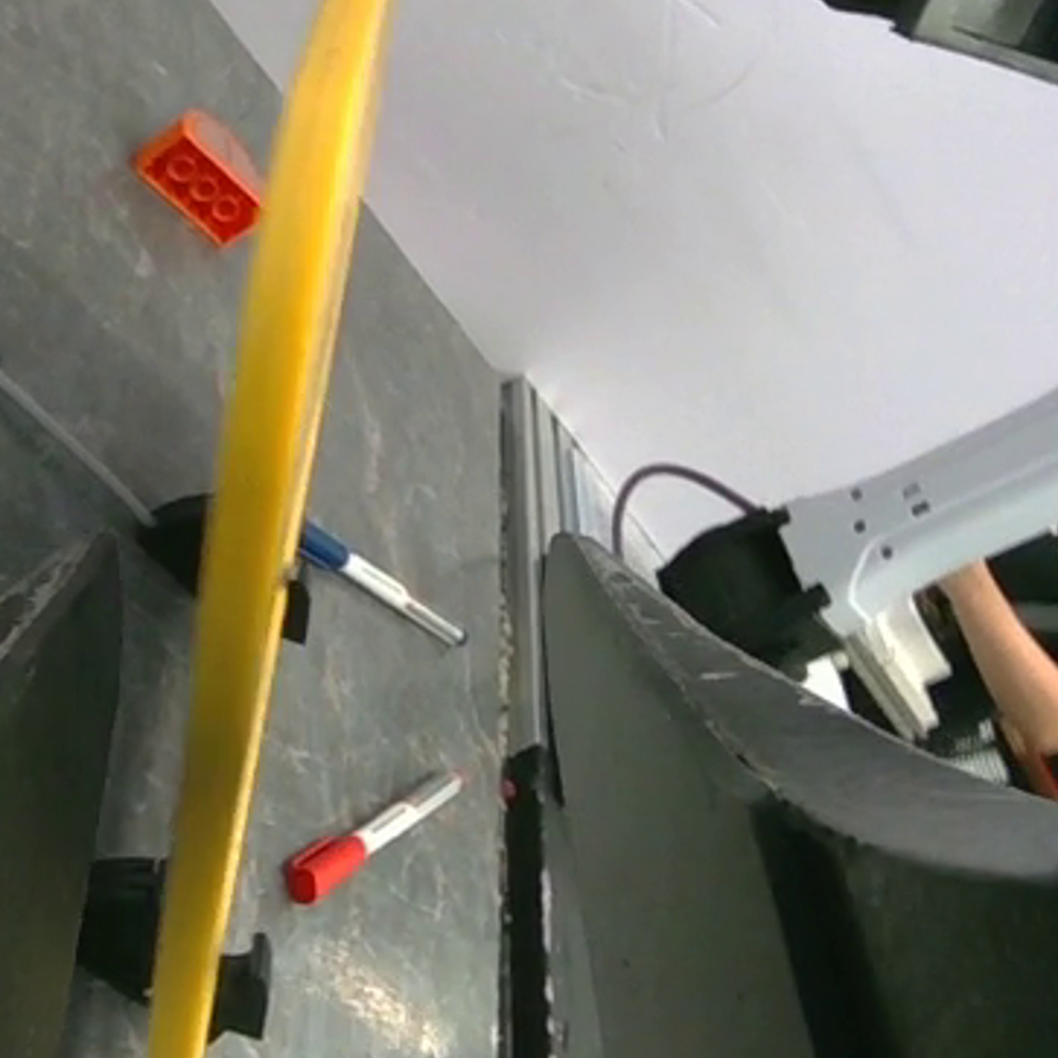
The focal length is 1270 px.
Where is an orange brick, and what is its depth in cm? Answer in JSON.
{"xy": [199, 176], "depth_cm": 60.0}
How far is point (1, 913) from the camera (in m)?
0.08
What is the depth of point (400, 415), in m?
0.72
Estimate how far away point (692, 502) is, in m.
1.02
